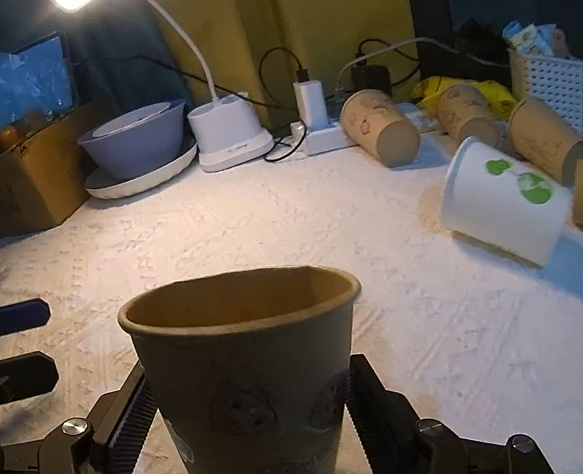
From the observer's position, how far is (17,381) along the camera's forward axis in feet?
0.302

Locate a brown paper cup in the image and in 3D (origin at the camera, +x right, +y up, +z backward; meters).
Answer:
(252, 405), at (-0.009, -0.040, -0.073)

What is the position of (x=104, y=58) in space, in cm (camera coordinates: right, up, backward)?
(-30.3, 31.4, -45.6)

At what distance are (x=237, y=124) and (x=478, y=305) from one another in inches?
14.86

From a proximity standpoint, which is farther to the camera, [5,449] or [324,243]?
[324,243]

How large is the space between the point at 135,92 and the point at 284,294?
510 mm

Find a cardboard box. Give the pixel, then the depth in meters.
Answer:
(26,174), 0.334 meters

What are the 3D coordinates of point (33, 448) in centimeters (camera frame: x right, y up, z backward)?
(-6.6, -5.4, -5.6)

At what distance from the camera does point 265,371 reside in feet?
0.237

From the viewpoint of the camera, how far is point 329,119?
42.3cm

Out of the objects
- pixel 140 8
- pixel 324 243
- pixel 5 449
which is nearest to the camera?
pixel 5 449

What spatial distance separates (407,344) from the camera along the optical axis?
0.168m

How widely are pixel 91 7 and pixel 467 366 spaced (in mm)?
649

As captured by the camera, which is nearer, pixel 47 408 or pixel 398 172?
pixel 47 408

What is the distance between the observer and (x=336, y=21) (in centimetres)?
38.4

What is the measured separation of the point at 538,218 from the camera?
0.164 meters

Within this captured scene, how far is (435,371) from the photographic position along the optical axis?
151 mm

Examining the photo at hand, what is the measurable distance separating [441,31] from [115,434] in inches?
22.24

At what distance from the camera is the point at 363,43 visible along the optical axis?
385mm
